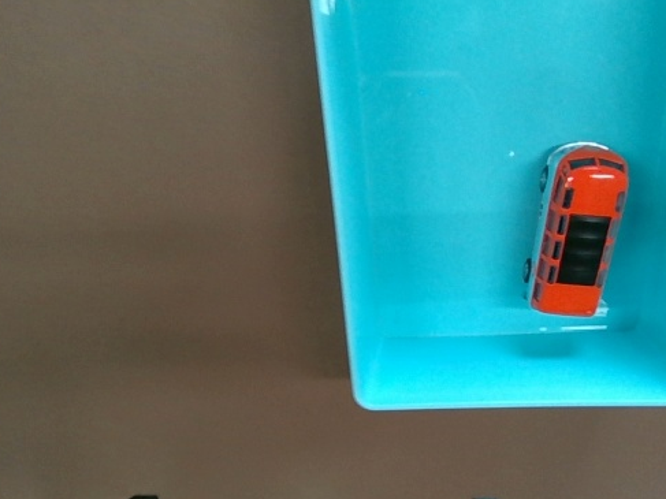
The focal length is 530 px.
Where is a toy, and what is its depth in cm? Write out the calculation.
Location: (584, 179)
Endpoints: (560, 313), (591, 142)
Size in pixels = √((591 - 560)² + (313 - 142)²) = 174 px
Physical size ≈ 12.3 cm
Depth = focal length · physical size / size in pixels = 530 · 12.3 / 174 = 37.5 cm
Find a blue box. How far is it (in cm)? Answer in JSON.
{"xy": [453, 86], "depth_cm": 38.5}
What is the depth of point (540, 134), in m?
0.394
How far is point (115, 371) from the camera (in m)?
0.520
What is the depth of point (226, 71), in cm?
39.7
